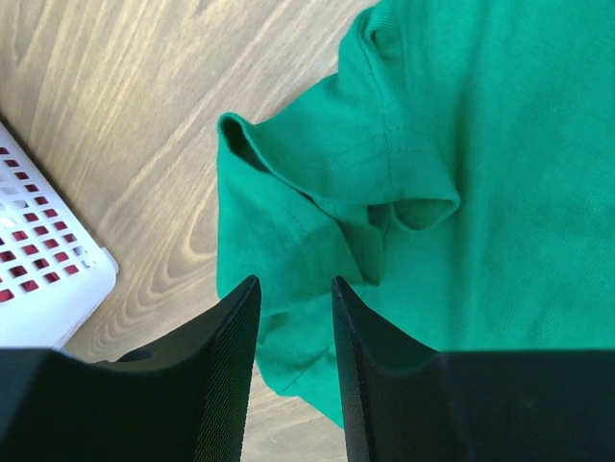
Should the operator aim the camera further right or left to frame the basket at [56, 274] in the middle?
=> left
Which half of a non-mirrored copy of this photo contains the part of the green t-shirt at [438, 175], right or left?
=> right
